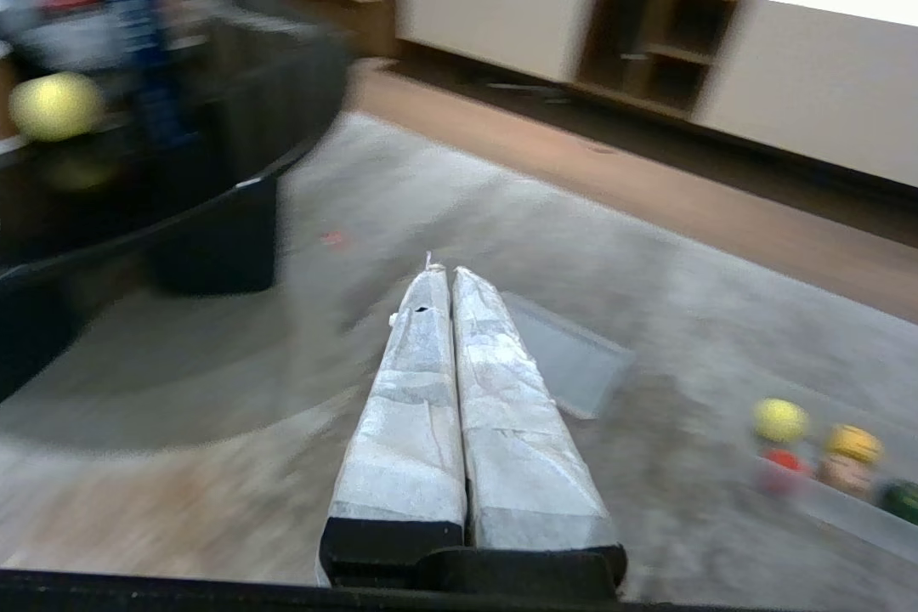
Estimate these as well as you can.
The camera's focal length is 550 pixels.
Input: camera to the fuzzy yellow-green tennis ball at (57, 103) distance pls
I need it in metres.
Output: About 0.58m
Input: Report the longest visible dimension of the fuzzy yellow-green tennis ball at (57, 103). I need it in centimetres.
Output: About 10cm
